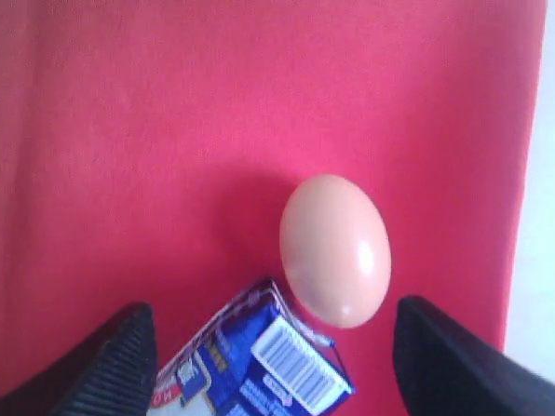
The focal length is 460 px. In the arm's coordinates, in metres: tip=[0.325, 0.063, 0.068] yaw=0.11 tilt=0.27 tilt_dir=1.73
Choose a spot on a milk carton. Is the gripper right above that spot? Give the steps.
Milk carton: at (252, 382)
Where the gripper would land: (271, 276)
Offset right in the image ≈ -0.006 m
Offset up in the image ≈ -0.028 m
Image right, in the arm's axes = (cos(yaw), sin(yaw)) = (cos(0.11), sin(0.11)) = (0.994, 0.110)
Image up, in the arm's axes = (-sin(yaw), cos(yaw)) = (-0.110, 0.994)
Move = offset right × image right + offset up × image up = -0.006 × (0.994, 0.110) + (-0.028) × (-0.110, 0.994) = (-0.003, -0.028) m
Target = tip + move = (0.325, 0.063) + (-0.003, -0.028) = (0.322, 0.035) m
Length of the move = √((-0.003)² + (-0.028)²) = 0.028 m
Lined up (within 0.02 m)? 0.028 ≥ 0.02, so no
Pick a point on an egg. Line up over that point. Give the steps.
Egg: at (335, 249)
Where the gripper would land: (271, 276)
Offset right in the image ≈ 0.022 m
Offset up in the image ≈ 0.016 m
Image right, in the arm's axes = (cos(yaw), sin(yaw)) = (cos(0.11), sin(0.11)) = (0.994, 0.110)
Image up, in the arm's axes = (-sin(yaw), cos(yaw)) = (-0.110, 0.994)
Move = offset right × image right + offset up × image up = 0.022 × (0.994, 0.110) + 0.016 × (-0.110, 0.994) = (0.020, 0.018) m
Target = tip + move = (0.325, 0.063) + (0.020, 0.018) = (0.345, 0.081) m
Length of the move = √(0.020² + 0.018²) = 0.027 m
Already lined up (within 0.02 m)? 0.027 ≥ 0.02, so no
